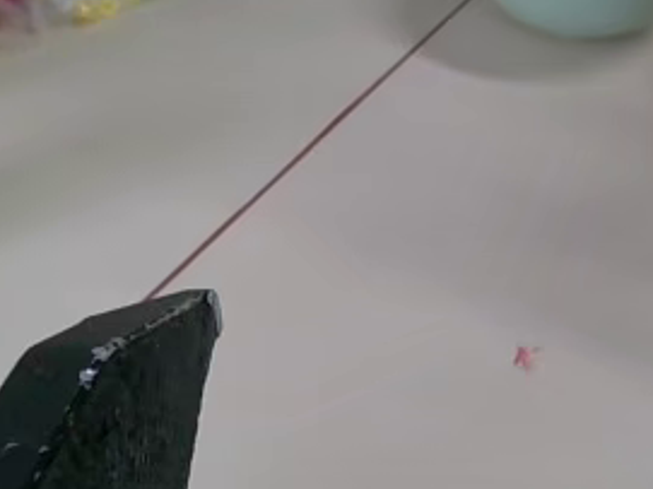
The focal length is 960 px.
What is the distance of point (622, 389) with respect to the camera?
0.943 feet

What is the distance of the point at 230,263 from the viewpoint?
340mm

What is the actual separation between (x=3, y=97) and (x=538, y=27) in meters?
0.238

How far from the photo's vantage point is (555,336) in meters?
0.306

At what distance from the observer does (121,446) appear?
77 millimetres

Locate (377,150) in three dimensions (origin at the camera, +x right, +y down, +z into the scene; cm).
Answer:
(2.1, -3.8, 38.7)

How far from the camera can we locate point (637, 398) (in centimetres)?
28.4

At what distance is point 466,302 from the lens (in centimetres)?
32.1

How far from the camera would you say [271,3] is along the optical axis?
18.51 inches

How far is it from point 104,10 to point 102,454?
0.415m

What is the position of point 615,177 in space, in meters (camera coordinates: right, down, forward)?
(0.114, -0.027, 0.366)

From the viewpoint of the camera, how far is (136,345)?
3.23 inches

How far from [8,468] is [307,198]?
30.1cm

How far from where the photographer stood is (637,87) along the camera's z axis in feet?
1.342

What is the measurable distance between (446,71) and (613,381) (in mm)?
185

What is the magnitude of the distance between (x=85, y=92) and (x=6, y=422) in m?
0.365

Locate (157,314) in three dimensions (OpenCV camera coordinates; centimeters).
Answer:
(-1.5, 0.6, 9.0)
